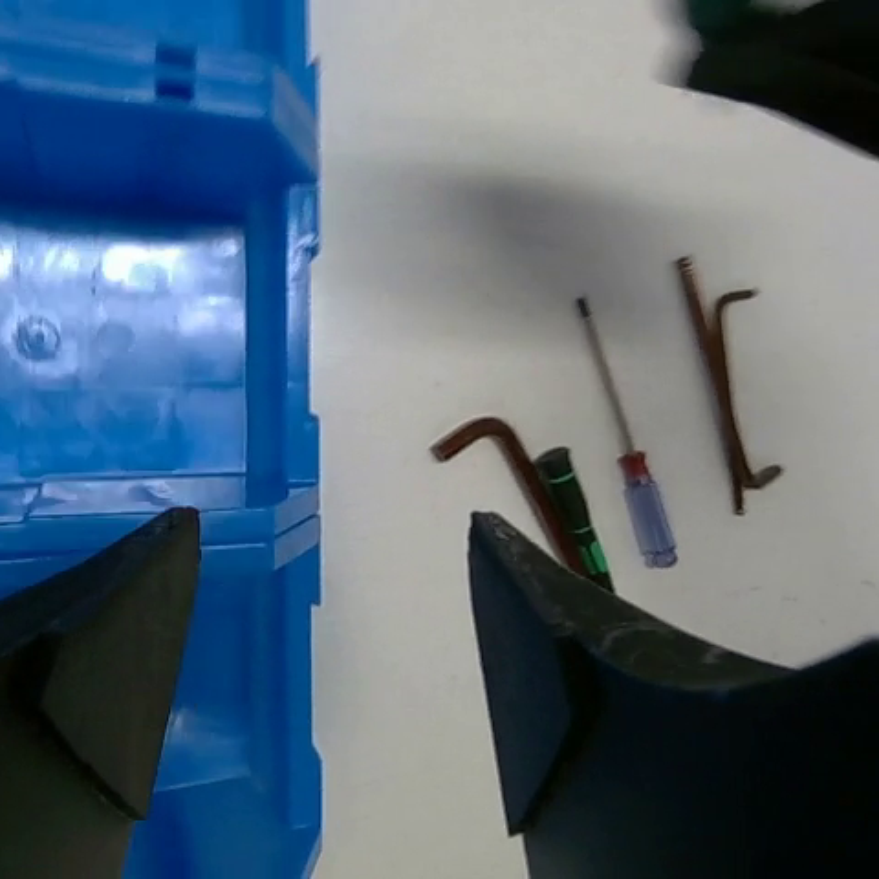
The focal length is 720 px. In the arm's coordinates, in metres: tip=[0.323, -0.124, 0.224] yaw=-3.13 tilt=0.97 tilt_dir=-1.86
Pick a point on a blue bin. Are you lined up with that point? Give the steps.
Blue bin: at (50, 202)
Where the gripper would land, going straight down: (226, 501)
Offset right in the picture ≈ -0.058 m
Offset up in the picture ≈ 0.128 m
Picture right, in the arm's axes = (cos(yaw), sin(yaw)) = (cos(-3.13), sin(-3.13)) = (-1.000, -0.012)
Picture up, in the arm's axes = (-sin(yaw), cos(yaw)) = (0.012, -1.000)
Move = offset right · picture right + offset up · picture up = -0.058 · (-1.000, -0.012) + 0.128 · (0.012, -1.000) = (0.060, -0.127) m
New position = tip + move = (0.323, -0.124) + (0.060, -0.127) = (0.383, -0.251) m
Length of the move = √(0.060² + (-0.127)²) = 0.140 m
Lined up (within 0.02 m)? 0.140 ≥ 0.02, so no
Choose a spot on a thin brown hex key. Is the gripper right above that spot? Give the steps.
Thin brown hex key: at (486, 429)
Where the gripper would land, going straight down: (226, 501)
Offset right in the picture ≈ 0.166 m
Offset up in the picture ≈ 0.030 m
Picture right, in the arm's axes = (cos(yaw), sin(yaw)) = (cos(-3.13), sin(-3.13)) = (-1.000, -0.012)
Picture up, in the arm's axes = (-sin(yaw), cos(yaw)) = (0.012, -1.000)
Move = offset right · picture right + offset up · picture up = 0.166 · (-1.000, -0.012) + 0.030 · (0.012, -1.000) = (-0.166, -0.032) m
New position = tip + move = (0.323, -0.124) + (-0.166, -0.032) = (0.157, -0.156) m
Length of the move = √((-0.166)² + (-0.032)²) = 0.169 m
Lined up (within 0.02 m)? 0.169 ≥ 0.02, so no
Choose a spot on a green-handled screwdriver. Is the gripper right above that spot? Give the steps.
Green-handled screwdriver: at (555, 466)
Where the gripper would land, going straight down: (226, 501)
Offset right in the picture ≈ 0.208 m
Offset up in the picture ≈ 0.010 m
Picture right, in the arm's axes = (cos(yaw), sin(yaw)) = (cos(-3.13), sin(-3.13)) = (-1.000, -0.012)
Picture up, in the arm's axes = (-sin(yaw), cos(yaw)) = (0.012, -1.000)
Move = offset right · picture right + offset up · picture up = 0.208 · (-1.000, -0.012) + 0.010 · (0.012, -1.000) = (-0.208, -0.012) m
New position = tip + move = (0.323, -0.124) + (-0.208, -0.012) = (0.115, -0.136) m
Length of the move = √((-0.208)² + (-0.012)²) = 0.208 m
Lined up (within 0.02 m)? 0.208 ≥ 0.02, so no
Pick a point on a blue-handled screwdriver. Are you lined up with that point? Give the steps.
Blue-handled screwdriver: at (645, 502)
Where the gripper would land, going straight down: (226, 501)
Offset right in the picture ≈ 0.275 m
Offset up in the picture ≈ -0.012 m
Picture right, in the arm's axes = (cos(yaw), sin(yaw)) = (cos(-3.13), sin(-3.13)) = (-1.000, -0.012)
Picture up, in the arm's axes = (-sin(yaw), cos(yaw)) = (0.012, -1.000)
Move = offset right · picture right + offset up · picture up = 0.275 · (-1.000, -0.012) + (-0.012) · (0.012, -1.000) = (-0.275, 0.009) m
New position = tip + move = (0.323, -0.124) + (-0.275, 0.009) = (0.048, -0.115) m
Length of the move = √((-0.275)² + 0.009²) = 0.275 m
Lined up (within 0.02 m)? 0.275 ≥ 0.02, so no
